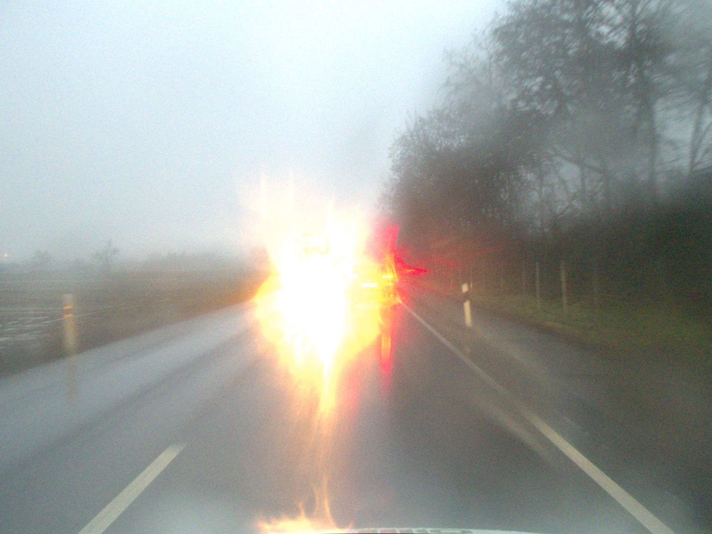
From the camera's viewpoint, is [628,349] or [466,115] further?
[466,115]

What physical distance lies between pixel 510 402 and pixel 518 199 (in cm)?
2501

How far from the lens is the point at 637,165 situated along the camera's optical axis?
26.6 meters

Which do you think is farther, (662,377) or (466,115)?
(466,115)

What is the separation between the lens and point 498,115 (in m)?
21.7

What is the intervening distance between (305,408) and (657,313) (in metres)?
13.3

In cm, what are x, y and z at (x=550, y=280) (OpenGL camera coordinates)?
(727, -48, -2661)

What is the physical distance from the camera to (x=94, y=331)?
60.6 feet

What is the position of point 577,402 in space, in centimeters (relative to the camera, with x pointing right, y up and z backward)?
(264, -154, -849)

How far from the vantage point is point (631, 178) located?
1043 inches

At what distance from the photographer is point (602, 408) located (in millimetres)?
8772

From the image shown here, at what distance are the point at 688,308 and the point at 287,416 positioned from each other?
13.0m

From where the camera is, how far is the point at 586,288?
78.7ft

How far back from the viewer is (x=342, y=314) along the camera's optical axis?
74.2ft

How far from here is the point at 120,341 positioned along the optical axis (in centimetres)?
1513

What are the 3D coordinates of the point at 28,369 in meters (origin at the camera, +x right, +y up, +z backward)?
(-5.45, -1.62, -12.15)

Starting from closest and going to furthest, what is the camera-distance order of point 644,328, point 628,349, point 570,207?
point 628,349 < point 644,328 < point 570,207

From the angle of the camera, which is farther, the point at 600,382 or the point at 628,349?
the point at 628,349

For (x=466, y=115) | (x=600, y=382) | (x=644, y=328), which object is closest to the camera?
(x=600, y=382)

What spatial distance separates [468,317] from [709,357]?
632cm

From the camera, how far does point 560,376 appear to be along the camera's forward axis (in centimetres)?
1086

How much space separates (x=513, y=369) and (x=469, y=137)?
12608 mm

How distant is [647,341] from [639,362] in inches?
66.3
